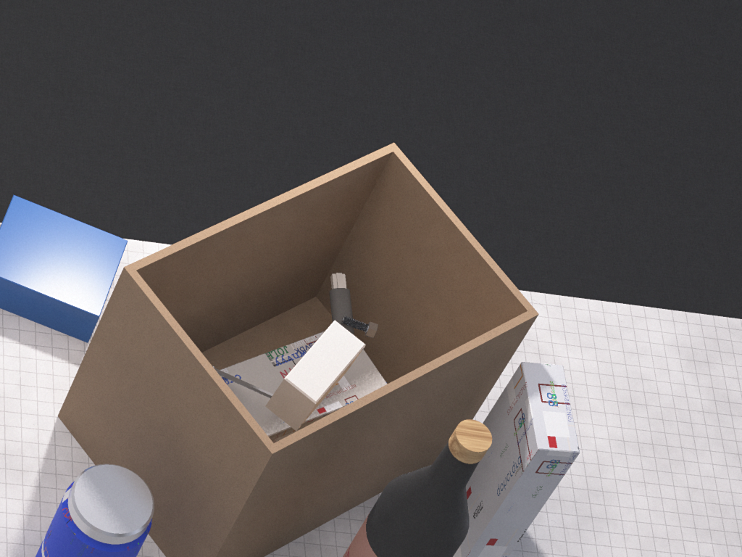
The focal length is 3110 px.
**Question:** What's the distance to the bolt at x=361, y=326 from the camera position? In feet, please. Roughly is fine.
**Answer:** 9

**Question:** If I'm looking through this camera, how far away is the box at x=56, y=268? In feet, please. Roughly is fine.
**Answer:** 9

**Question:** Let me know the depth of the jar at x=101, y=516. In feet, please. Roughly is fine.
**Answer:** 8

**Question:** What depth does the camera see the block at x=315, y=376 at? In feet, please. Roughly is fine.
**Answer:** 8

